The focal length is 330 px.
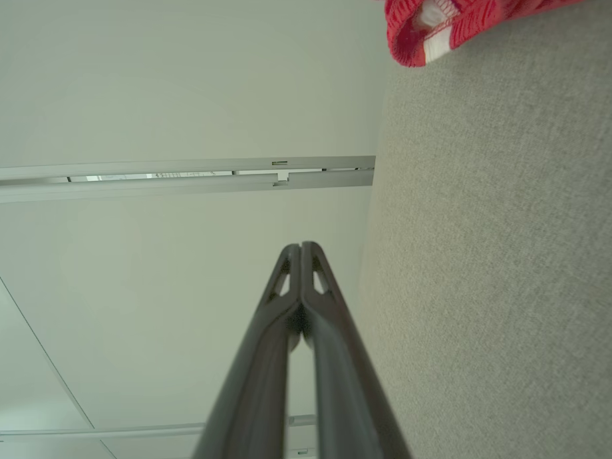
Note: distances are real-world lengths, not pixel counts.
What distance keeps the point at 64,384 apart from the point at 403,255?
122.4cm

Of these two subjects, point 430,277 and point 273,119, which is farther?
point 273,119

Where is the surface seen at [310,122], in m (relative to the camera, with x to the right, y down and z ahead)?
(0.010, -0.230, 0.705)

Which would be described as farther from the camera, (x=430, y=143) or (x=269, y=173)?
(x=269, y=173)

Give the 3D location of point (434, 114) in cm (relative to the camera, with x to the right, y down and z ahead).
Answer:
(9.9, -8.9, 25.6)

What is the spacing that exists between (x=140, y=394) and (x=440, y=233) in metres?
1.21

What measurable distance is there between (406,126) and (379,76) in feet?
1.39

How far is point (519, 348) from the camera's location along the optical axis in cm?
17.9

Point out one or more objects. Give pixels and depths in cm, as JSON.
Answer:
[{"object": "garment", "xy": [463, 14], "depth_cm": 17.2}]

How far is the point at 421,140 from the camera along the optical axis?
0.913 ft

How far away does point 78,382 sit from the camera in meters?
1.02

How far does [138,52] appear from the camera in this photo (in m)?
0.59

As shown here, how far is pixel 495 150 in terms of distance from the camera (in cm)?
18.9

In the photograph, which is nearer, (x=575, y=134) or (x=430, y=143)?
(x=575, y=134)

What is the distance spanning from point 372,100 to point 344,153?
12.7 cm

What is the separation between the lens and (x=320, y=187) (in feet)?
2.57

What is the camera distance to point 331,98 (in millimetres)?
685

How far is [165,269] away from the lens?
33.09 inches
